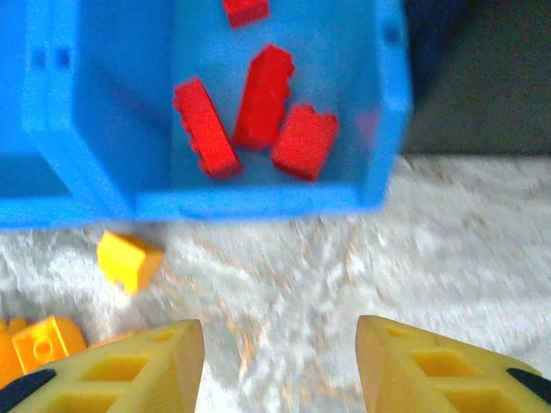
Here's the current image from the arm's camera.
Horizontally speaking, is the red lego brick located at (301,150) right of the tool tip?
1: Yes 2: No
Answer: 1
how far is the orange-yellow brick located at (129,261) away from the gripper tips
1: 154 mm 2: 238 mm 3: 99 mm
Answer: 1
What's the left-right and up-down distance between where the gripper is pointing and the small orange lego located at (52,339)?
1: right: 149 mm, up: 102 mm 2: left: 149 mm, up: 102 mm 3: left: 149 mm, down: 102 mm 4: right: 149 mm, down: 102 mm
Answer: 3
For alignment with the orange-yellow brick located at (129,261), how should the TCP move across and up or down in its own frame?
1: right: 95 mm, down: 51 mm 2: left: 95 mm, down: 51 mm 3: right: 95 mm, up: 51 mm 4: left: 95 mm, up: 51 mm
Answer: 2
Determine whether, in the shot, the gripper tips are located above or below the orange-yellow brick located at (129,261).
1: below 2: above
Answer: 1
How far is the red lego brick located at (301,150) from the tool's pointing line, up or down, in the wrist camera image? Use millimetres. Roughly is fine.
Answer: Up: 14 mm
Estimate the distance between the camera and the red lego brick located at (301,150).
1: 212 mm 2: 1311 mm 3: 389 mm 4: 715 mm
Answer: 1
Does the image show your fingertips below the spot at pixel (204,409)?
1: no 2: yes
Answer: 1
